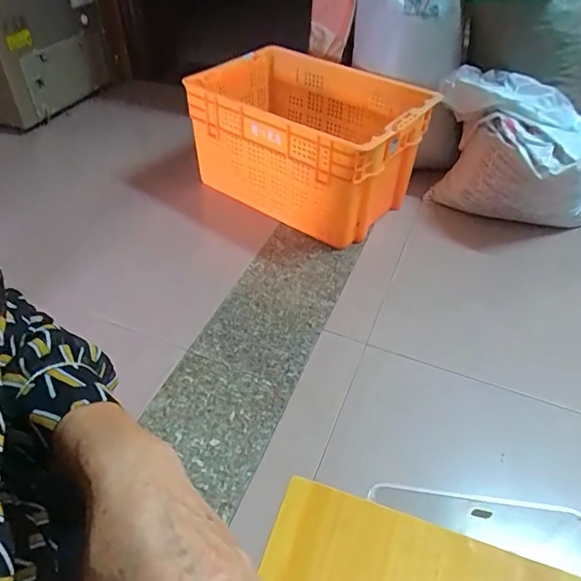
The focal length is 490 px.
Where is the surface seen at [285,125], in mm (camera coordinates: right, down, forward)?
(-11, -387, 1139)

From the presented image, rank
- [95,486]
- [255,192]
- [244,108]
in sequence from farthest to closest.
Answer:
[255,192]
[244,108]
[95,486]

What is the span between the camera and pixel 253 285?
1213 mm

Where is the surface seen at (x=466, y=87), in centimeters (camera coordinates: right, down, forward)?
(47.8, -55.2, 132.1)

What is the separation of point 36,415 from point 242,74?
1406mm

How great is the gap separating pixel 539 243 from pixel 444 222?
28.5 cm

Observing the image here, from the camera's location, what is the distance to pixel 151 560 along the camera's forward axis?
21.8 cm

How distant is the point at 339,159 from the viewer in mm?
1093

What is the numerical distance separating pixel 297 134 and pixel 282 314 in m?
0.422

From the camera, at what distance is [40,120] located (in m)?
1.770

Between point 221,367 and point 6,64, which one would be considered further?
point 6,64

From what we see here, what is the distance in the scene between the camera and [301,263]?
50.08 inches

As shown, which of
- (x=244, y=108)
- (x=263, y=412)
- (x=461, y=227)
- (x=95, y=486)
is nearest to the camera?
(x=95, y=486)

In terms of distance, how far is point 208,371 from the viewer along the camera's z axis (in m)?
1.019

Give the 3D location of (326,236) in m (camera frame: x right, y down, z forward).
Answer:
(0.098, -0.147, 1.330)

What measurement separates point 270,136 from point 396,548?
1.056 meters

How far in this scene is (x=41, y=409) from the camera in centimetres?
29.4

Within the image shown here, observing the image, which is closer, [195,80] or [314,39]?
[195,80]

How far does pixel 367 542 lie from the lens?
31.4 centimetres

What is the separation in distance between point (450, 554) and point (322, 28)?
1473 millimetres

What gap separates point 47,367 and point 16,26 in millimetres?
1672

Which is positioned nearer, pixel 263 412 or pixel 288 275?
pixel 263 412

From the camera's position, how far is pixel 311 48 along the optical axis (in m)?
1.522
